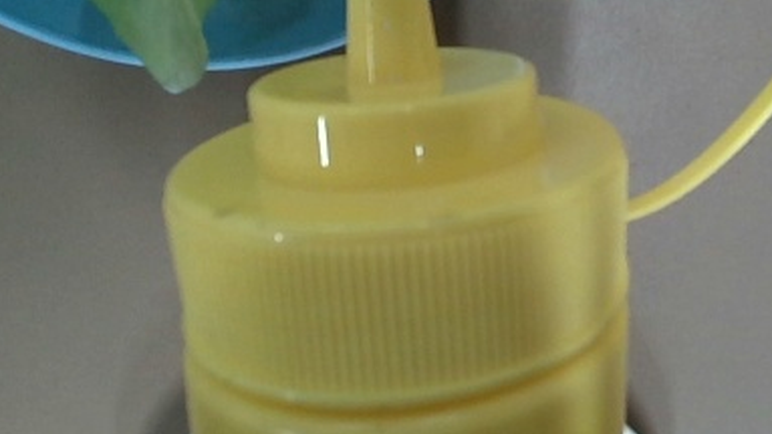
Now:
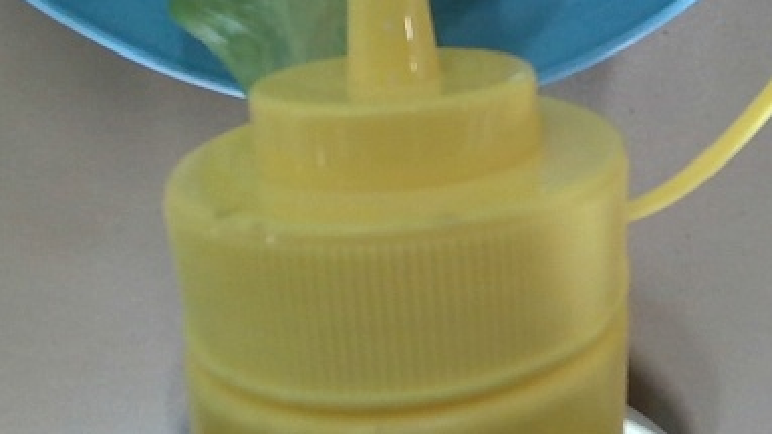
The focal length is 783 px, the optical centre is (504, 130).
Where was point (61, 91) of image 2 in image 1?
out of view
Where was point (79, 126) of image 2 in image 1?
[6, 145]
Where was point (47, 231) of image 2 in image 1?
out of view
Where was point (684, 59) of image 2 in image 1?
[542, 17]
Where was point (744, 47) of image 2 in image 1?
out of view
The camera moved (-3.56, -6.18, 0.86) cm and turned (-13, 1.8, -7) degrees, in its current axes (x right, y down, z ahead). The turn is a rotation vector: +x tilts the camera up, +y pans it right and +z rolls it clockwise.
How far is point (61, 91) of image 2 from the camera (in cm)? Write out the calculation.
Match in image 1: out of view, so can't triangulate
Depth by eye: about 19.6 cm
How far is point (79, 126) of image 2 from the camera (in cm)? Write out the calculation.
Match in image 1: (6, 145)
Lens distortion: small
With the camera's turn undone = (6, 145) rotated by (13, -1.8, 7) degrees = (-32, -103)
Shift in y = -103 - 126 = -229 px
Pixels from centre = -103 - 130 = -233 px
Depth = (focal length * move down - pixels from centre * move ahead) / shift = (783 * (-6.18) - (-233) * 0.86) / (-229) = (-4838.94 - (-200.38)) / (-229) = -4638.56 / (-229) = 20.3 cm
